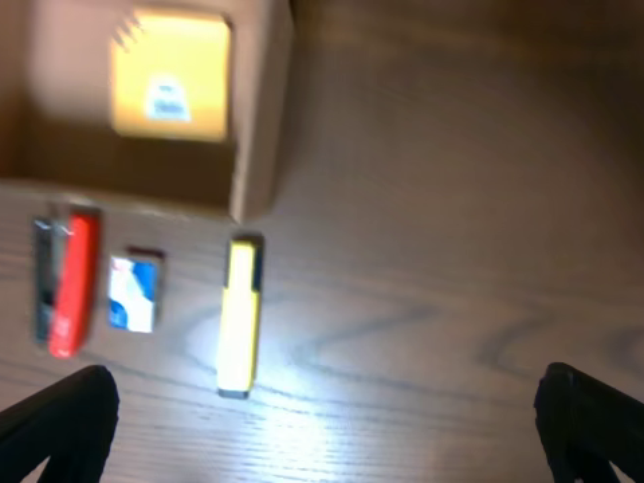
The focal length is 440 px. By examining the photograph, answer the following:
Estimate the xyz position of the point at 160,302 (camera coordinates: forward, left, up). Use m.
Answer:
(0.327, 0.122, -0.046)

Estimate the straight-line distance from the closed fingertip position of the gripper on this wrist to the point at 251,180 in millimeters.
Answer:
154

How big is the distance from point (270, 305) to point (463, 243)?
0.490ft

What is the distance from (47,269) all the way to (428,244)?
27.6cm

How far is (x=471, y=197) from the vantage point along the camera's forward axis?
314 mm

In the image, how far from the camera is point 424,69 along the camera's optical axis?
0.305 m

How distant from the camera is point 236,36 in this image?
29.8 cm

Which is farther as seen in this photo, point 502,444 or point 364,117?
point 502,444

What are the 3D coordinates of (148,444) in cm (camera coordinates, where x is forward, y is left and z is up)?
(34.1, 13.7, -16.0)

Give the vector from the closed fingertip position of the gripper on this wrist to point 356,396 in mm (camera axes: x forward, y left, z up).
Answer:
(237, -26, -84)

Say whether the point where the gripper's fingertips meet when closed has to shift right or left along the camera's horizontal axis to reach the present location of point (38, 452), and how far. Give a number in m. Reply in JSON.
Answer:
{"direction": "left", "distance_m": 0.047}

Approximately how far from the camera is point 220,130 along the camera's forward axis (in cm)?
30.1

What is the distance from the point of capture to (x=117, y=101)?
0.970ft

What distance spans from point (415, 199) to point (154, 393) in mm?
247

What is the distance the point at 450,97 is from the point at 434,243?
0.343 ft

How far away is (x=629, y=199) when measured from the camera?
1.019 feet

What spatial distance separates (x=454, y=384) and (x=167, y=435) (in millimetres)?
226

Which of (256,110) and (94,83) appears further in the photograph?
(94,83)

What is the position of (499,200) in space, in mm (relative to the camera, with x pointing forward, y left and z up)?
(313, -128, 30)

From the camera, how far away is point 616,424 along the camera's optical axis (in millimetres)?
70

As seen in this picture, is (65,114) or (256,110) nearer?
(256,110)

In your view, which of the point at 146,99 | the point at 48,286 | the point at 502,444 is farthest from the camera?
the point at 502,444

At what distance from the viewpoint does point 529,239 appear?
0.316 metres

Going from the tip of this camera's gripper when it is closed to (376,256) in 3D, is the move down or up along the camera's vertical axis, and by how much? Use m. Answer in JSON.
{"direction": "up", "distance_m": 0.023}

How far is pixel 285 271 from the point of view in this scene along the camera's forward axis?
1.059ft

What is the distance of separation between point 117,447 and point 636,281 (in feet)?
1.364

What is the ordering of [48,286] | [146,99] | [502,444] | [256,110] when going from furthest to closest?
[502,444]
[48,286]
[146,99]
[256,110]
